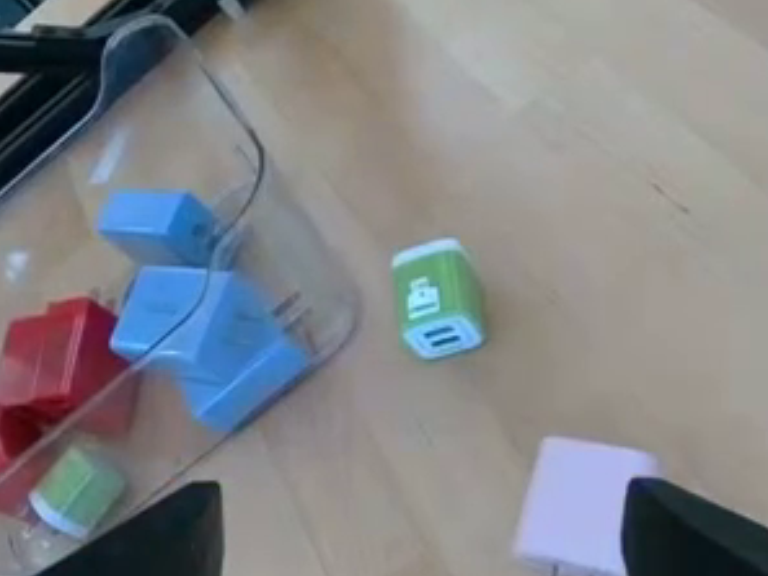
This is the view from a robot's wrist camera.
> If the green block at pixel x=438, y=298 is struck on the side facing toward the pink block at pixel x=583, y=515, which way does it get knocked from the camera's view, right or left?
Left.
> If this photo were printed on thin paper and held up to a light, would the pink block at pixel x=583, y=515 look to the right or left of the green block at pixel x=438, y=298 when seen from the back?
Left.
